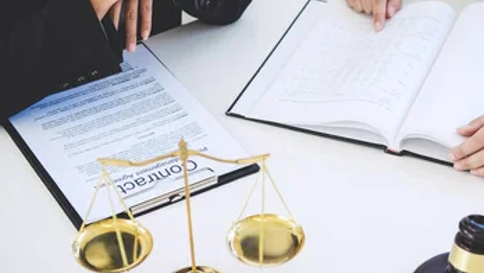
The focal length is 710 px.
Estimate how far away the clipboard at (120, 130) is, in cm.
97.9
